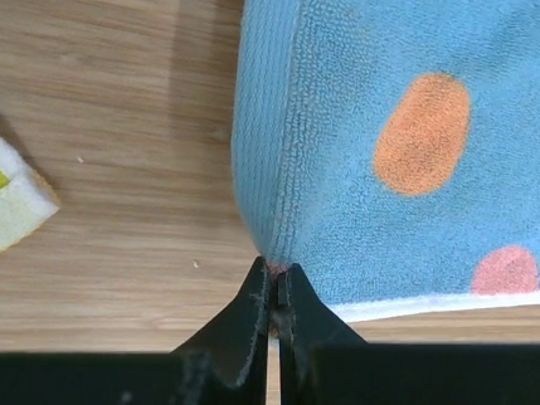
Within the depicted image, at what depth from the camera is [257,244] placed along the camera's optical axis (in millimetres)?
151

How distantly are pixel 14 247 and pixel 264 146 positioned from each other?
0.085 metres

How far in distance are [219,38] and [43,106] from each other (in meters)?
0.054

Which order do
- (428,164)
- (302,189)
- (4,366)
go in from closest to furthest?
1. (4,366)
2. (302,189)
3. (428,164)

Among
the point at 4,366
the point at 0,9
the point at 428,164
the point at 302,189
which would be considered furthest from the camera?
the point at 428,164

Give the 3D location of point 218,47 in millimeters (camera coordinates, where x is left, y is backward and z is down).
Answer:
(15, -150, -47)

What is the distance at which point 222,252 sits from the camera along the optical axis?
17.8 cm

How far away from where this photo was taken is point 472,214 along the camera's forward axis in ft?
0.635

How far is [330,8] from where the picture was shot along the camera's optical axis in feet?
0.487

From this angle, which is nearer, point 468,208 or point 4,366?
point 4,366

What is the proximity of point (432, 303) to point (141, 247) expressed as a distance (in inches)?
4.67

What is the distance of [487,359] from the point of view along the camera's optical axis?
33mm

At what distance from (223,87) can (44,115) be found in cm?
5.2

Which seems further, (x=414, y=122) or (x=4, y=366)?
(x=414, y=122)

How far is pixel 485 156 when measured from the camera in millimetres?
186

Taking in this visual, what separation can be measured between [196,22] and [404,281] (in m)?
0.121

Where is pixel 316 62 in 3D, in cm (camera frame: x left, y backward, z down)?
(-1.4, -15.2, -4.3)

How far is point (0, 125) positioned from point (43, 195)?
23mm

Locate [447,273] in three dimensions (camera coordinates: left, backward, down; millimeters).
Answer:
(-73, -199, 29)

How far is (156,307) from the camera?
18.0 centimetres

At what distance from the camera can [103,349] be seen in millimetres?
180

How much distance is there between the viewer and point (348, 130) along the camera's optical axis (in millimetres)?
163

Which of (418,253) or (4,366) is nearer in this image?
(4,366)
